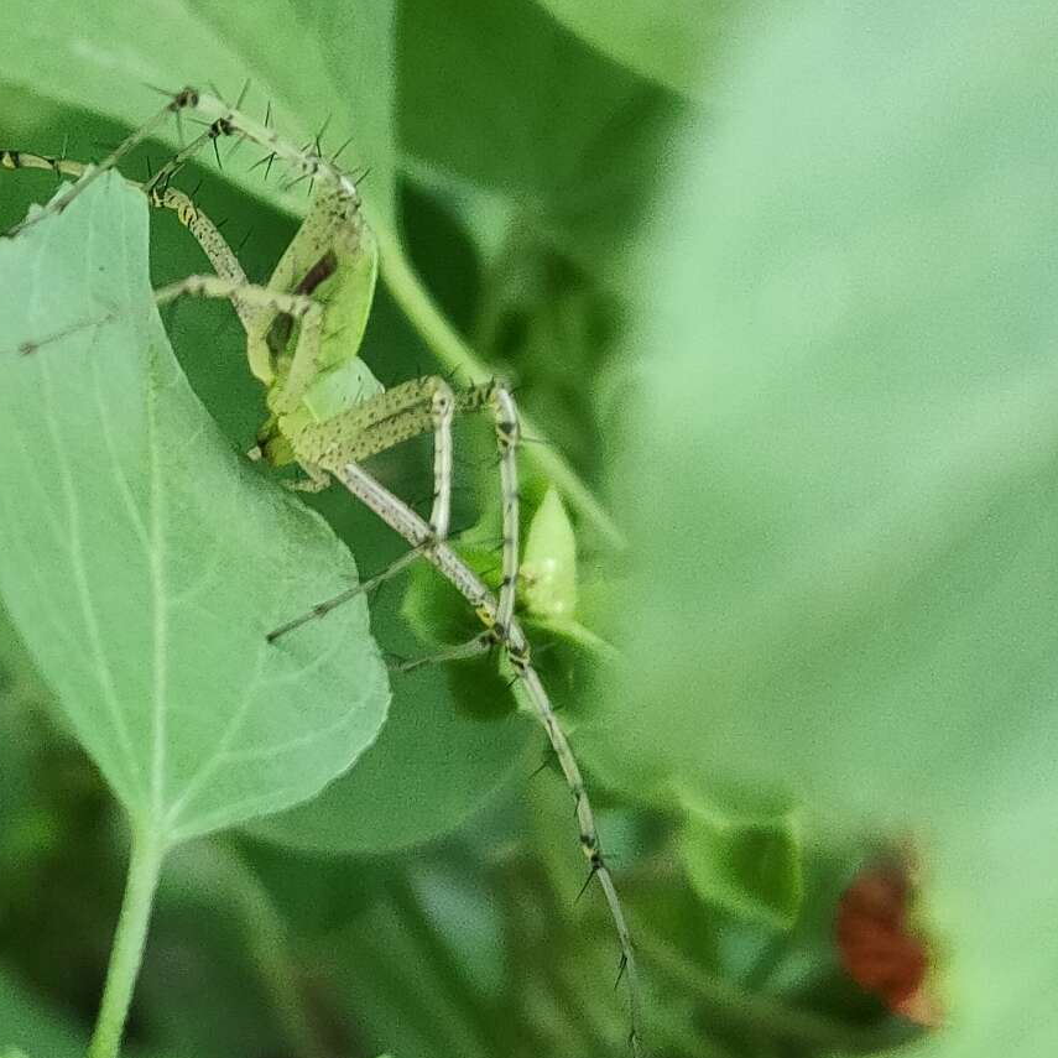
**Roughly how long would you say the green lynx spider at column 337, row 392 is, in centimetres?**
4.4 cm.

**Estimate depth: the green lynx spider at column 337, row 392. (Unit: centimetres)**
14.2 cm.

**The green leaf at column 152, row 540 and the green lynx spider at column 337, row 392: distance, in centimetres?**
1.7 cm.

